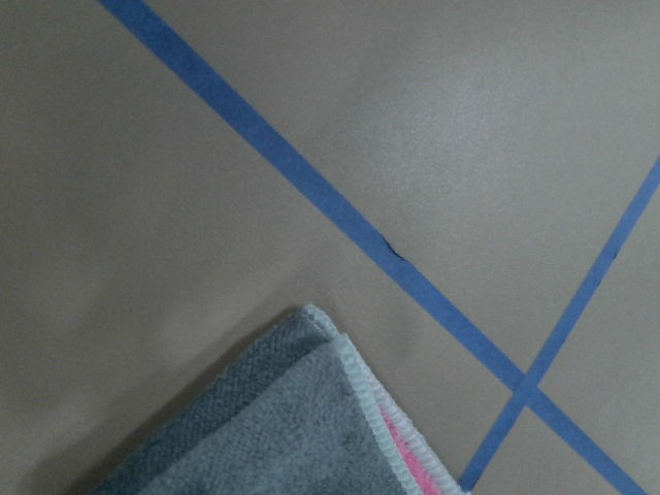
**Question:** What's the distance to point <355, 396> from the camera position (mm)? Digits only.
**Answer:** 179

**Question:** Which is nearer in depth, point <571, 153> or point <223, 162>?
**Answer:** point <223, 162>

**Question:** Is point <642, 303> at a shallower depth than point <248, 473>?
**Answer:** no

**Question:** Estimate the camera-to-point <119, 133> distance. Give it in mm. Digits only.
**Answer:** 151

